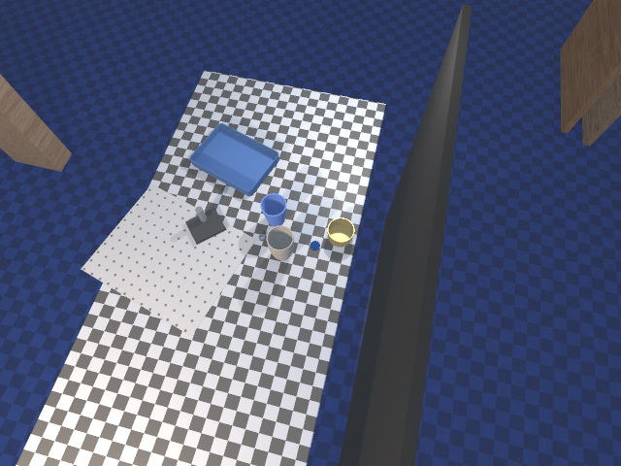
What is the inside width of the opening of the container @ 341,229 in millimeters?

64 millimeters.

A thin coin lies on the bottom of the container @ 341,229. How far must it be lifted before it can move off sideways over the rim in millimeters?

33 millimeters.

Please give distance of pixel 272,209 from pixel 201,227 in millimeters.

190 millimeters.

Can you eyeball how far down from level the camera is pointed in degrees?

65 deg.

